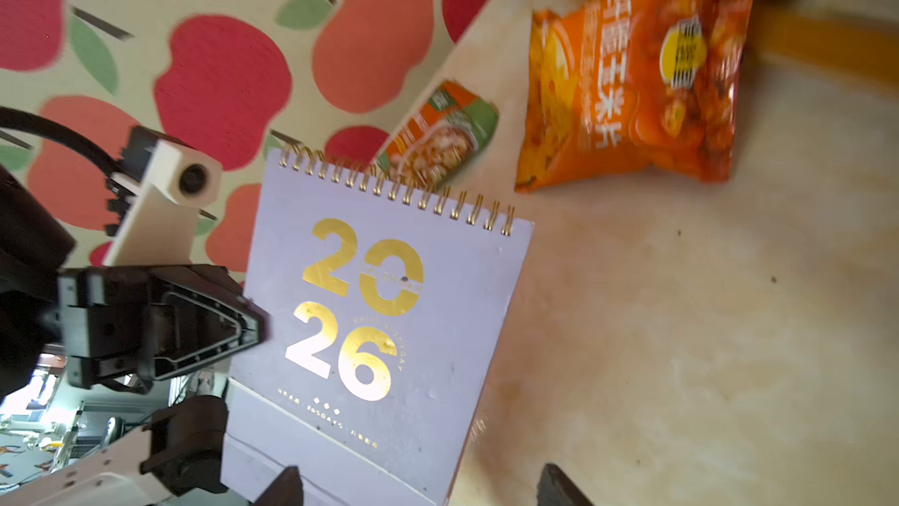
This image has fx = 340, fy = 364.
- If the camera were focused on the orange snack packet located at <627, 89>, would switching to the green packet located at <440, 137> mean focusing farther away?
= yes
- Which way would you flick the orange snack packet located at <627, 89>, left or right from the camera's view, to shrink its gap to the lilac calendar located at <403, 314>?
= left
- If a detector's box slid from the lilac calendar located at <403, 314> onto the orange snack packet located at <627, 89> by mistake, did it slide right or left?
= right
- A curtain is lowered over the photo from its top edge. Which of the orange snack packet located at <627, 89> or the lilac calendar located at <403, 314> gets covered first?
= the orange snack packet
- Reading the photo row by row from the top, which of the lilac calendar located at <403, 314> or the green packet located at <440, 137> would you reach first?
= the green packet
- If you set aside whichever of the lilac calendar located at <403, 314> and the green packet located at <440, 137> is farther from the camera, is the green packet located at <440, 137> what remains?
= no
